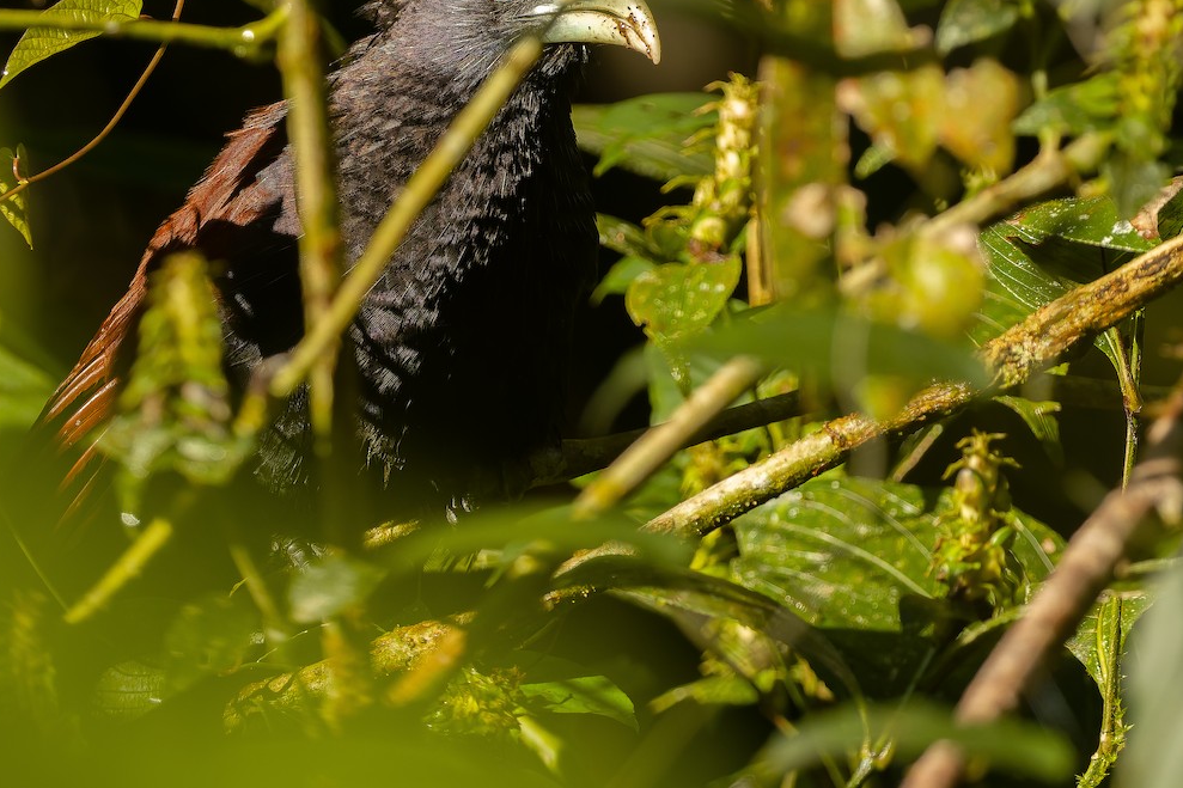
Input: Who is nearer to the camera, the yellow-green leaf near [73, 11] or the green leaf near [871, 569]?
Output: The yellow-green leaf
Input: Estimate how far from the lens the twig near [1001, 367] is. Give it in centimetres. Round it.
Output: About 53 cm
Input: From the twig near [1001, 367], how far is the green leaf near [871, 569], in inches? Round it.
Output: About 5 in
